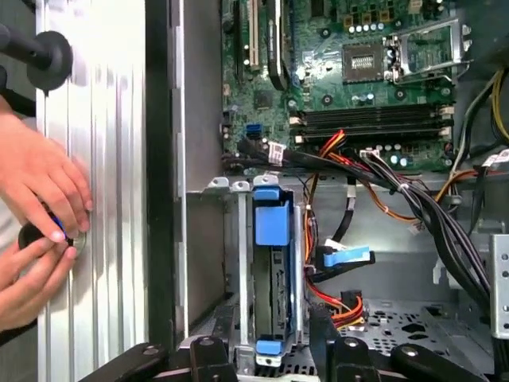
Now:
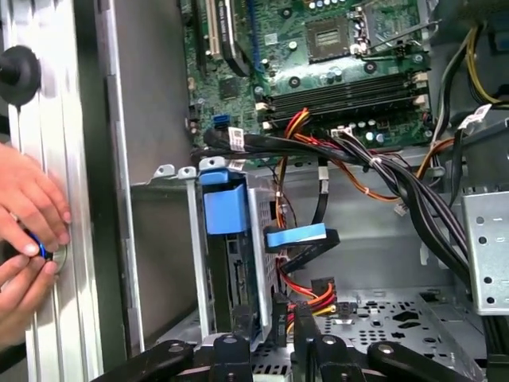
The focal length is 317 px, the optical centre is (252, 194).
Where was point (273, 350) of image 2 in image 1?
[298, 351]
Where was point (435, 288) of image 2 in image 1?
[438, 303]
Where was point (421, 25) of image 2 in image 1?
[453, 62]
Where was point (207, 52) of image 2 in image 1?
[245, 62]
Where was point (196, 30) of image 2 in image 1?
[235, 39]
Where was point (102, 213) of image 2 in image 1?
[159, 217]
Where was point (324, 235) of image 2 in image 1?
[368, 258]
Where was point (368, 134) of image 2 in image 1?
[393, 157]
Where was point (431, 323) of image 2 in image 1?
[437, 336]
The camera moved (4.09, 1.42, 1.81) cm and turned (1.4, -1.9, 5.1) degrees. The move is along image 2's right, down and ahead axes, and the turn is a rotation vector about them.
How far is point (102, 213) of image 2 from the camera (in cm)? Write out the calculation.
In image 1: (159, 217)
Lens distortion: small
Without the rotation = (159, 217) rotated by (-1.4, 1.9, -5.1) degrees = (173, 232)
Parallax in x = 173 - 102 = 71 px
Pixels from centre = 173 - 252 = -79 px
Depth = (focal length * move right - pixels from centre * move ahead) / parallax = (317 * 4.09 - (-79) * 1.81) / 71 = (1296.53 - (-142.99)) / 71 = 1439.52 / 71 = 20.3 cm
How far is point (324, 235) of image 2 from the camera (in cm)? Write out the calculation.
In image 1: (368, 258)
Lens distortion: small
Without the rotation = (368, 258) rotated by (-1.4, 1.9, -5.1) degrees = (386, 256)
Parallax in x = 386 - 324 = 62 px
Pixels from centre = 386 - 252 = 134 px
Depth = (focal length * move right - pixels from centre * move ahead) / parallax = (317 * 4.09 - 134 * 1.81) / 62 = (1296.53 - 242.54) / 62 = 1053.99 / 62 = 17.0 cm
